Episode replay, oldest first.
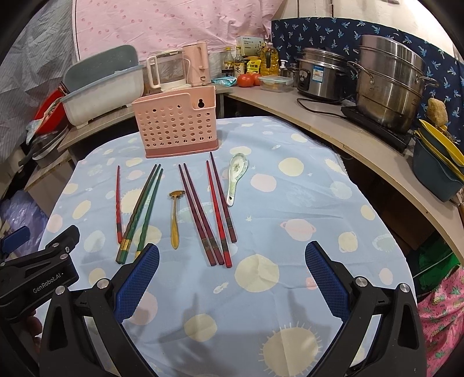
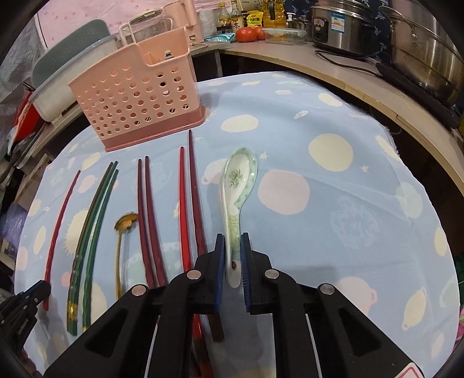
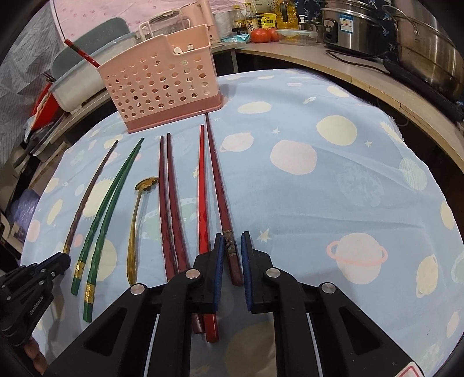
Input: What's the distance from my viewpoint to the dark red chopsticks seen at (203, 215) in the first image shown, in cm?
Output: 26.7 cm, roughly.
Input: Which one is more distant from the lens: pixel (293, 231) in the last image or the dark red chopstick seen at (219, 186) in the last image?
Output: It would be the dark red chopstick seen at (219, 186) in the last image.
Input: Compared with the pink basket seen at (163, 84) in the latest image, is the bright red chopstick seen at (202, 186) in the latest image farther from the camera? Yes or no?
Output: No.
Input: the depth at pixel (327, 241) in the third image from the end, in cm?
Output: The depth is 22.8 cm.
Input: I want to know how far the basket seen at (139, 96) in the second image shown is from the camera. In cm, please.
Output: The camera is 18.6 cm from the basket seen at (139, 96) in the second image shown.
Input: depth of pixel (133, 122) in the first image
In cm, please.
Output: 61.3 cm or so.
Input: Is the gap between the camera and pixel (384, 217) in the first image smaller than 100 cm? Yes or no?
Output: Yes.
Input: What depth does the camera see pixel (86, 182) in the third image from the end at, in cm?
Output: Estimated at 34.3 cm.
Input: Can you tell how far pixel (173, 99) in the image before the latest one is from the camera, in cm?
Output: It's about 20.4 cm away.
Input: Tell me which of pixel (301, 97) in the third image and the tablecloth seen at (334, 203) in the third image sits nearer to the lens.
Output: The tablecloth seen at (334, 203) in the third image, it seems.
